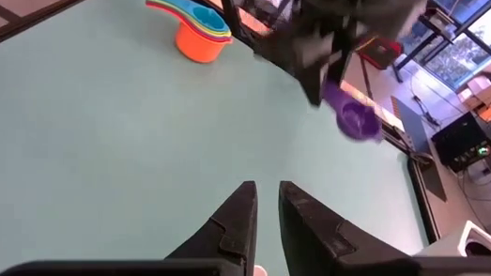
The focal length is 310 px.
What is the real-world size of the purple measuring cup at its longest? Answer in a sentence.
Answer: End to end, the purple measuring cup spans about 7.4 cm.
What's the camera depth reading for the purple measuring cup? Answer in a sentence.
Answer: The purple measuring cup has a depth from the camera of 34.6 cm.
